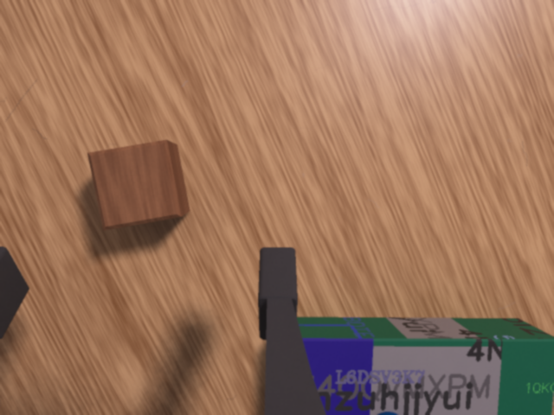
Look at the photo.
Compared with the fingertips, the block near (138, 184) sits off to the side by 9 mm left.
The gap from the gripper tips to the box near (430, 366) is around 124 mm.
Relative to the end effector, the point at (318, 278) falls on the right.
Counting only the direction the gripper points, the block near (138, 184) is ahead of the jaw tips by 38 mm.
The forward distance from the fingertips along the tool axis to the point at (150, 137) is 74 mm.
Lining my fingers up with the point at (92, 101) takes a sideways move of 37 mm left.
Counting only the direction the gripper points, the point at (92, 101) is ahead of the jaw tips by 81 mm.
